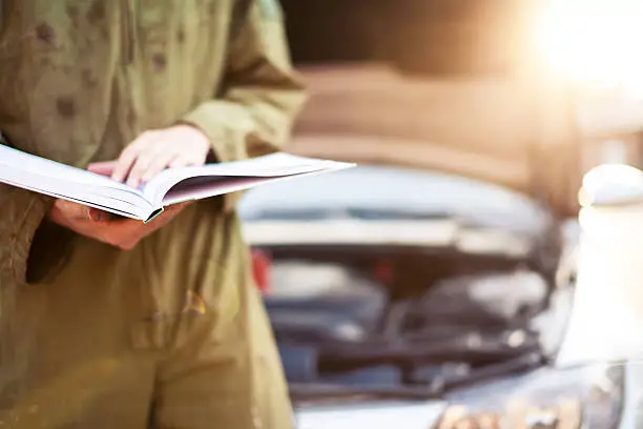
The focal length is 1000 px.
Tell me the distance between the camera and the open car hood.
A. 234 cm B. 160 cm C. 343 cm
C
